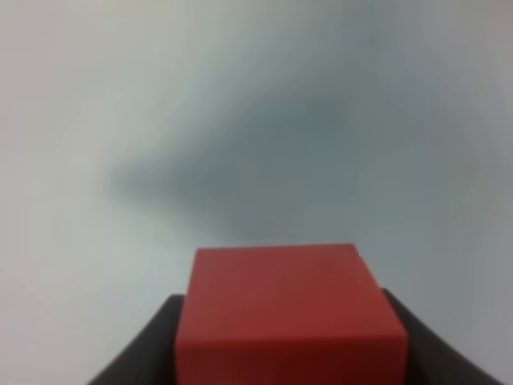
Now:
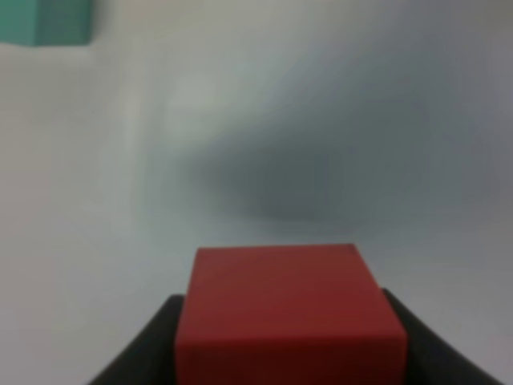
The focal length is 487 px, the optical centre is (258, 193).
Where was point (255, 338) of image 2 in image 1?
moved
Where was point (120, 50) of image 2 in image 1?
out of view
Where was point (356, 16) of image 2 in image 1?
out of view
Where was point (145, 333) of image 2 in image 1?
on the gripper
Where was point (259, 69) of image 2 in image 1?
out of view
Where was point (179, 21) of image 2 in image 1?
out of view
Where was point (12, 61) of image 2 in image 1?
out of view
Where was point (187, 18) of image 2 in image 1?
out of view
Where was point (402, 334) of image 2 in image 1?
on the gripper
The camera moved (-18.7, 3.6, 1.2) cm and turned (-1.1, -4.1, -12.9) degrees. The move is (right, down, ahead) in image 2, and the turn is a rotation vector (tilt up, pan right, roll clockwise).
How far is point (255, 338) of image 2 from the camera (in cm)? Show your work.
In image 1: it moved, so can't triangulate
Depth by eye ≈ 9.7 cm
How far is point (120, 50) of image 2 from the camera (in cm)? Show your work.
In image 1: out of view, so can't triangulate
Depth by eye ≈ 17.3 cm
